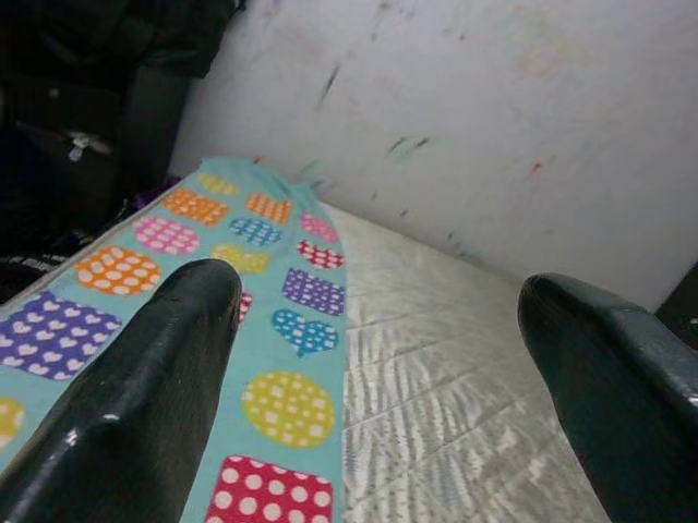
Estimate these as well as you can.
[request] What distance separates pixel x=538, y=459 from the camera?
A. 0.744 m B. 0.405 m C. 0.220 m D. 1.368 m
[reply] A
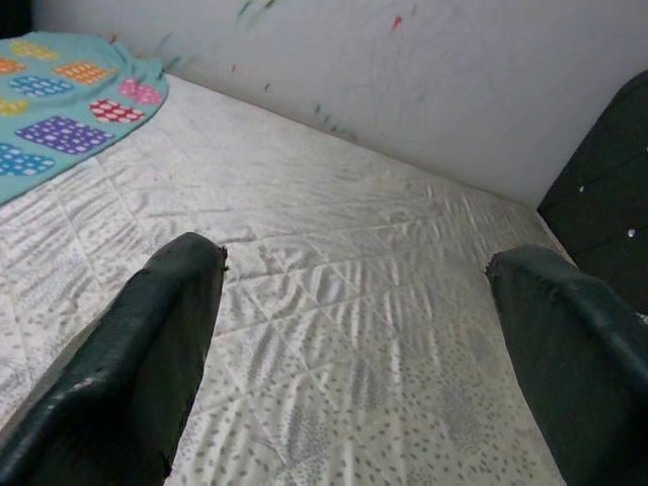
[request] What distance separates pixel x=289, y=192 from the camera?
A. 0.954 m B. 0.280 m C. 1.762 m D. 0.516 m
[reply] A
